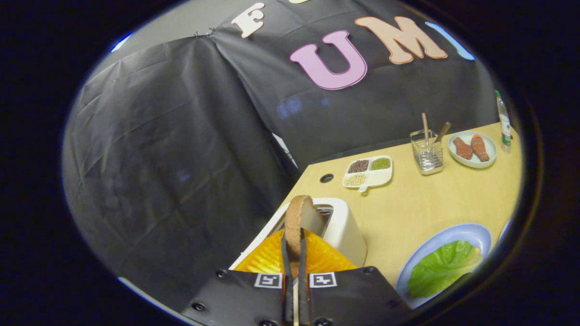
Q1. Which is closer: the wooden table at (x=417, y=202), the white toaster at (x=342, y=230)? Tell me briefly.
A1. Looks like the white toaster.

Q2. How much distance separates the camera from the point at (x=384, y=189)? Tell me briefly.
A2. It's roughly 38.4 cm from the lens.

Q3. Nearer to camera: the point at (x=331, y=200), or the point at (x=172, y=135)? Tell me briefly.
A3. Looks like the point at (x=331, y=200).

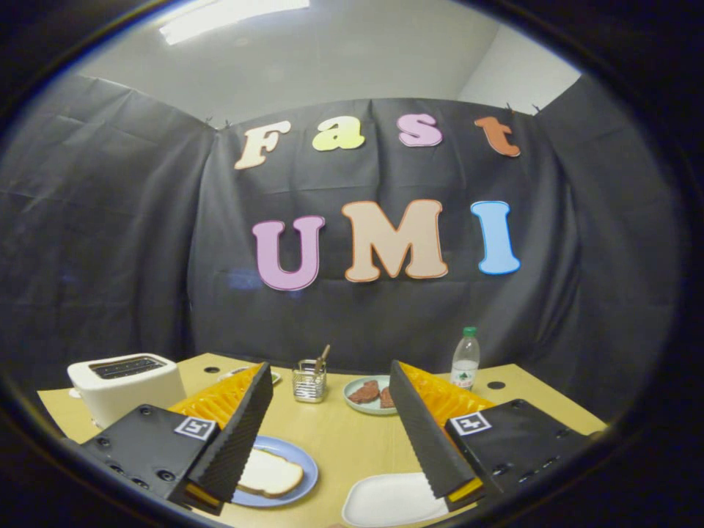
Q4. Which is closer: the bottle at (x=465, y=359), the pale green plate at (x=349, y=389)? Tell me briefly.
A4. Looks like the bottle.

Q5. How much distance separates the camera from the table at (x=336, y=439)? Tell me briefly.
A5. It's roughly 34.7 cm from the lens.

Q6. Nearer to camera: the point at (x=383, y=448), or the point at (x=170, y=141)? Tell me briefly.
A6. Looks like the point at (x=383, y=448).

